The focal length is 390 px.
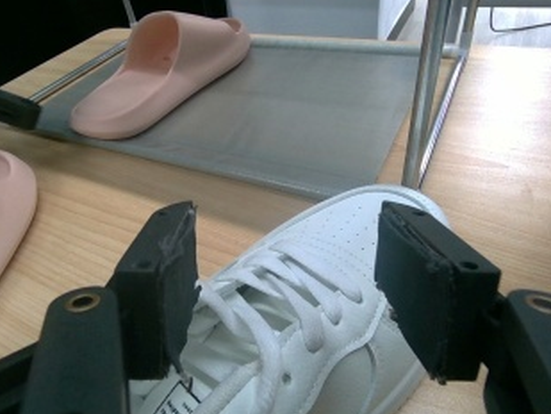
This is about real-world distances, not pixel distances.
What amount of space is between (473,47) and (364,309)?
0.411m

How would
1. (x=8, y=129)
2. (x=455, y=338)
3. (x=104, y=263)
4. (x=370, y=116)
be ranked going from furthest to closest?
(x=8, y=129) > (x=370, y=116) > (x=104, y=263) > (x=455, y=338)

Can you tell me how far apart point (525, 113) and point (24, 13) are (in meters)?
1.232

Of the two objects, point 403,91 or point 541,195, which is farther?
point 403,91

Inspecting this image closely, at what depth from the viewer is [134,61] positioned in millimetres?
434

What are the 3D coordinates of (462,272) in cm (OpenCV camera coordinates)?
(3.2, 1.1, 6.9)

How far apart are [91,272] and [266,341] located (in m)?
0.201

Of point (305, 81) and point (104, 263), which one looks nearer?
point (104, 263)

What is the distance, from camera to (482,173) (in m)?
0.295

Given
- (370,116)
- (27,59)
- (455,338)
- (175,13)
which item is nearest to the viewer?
(455,338)

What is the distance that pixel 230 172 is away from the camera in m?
0.323

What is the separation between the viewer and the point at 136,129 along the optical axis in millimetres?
377

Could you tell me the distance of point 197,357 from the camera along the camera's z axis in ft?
0.487

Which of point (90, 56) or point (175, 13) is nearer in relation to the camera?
point (175, 13)

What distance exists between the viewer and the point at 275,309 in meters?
0.148

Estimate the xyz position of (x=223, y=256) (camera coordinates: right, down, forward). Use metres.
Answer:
(-0.036, 0.034, 0.265)

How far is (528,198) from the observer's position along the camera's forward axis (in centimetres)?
27.3

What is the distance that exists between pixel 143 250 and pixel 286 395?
6.5 centimetres

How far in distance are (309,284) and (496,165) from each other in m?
0.223

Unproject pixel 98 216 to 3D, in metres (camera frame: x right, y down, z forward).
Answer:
(-0.145, 0.008, 0.310)

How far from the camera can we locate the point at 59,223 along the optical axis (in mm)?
309

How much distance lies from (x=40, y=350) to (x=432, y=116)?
0.358m

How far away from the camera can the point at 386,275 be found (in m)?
0.095
